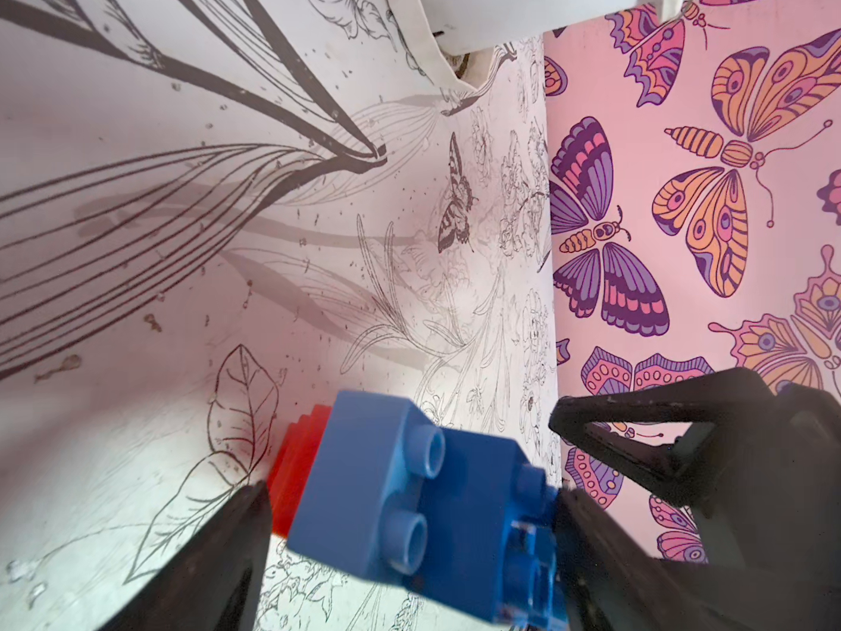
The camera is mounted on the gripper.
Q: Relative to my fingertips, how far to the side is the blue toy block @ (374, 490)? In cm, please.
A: left by 0.8 cm
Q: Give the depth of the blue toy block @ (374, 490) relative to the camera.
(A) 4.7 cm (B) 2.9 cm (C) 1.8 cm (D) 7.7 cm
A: D
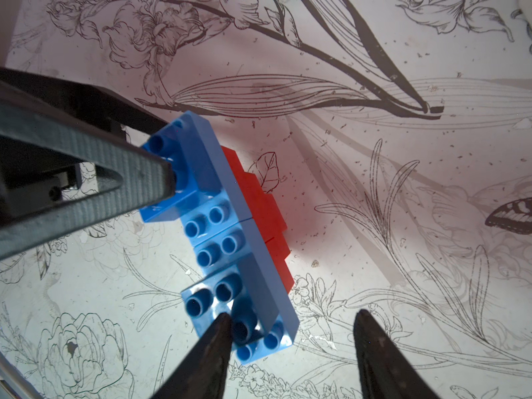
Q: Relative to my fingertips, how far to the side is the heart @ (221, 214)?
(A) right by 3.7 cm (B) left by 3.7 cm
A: B
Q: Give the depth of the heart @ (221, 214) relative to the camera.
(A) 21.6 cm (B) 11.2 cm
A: B
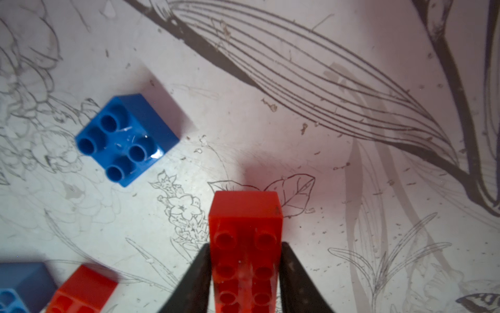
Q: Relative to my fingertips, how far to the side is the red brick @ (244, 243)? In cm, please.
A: left by 0.1 cm
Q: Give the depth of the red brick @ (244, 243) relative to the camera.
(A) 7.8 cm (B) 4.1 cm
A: A
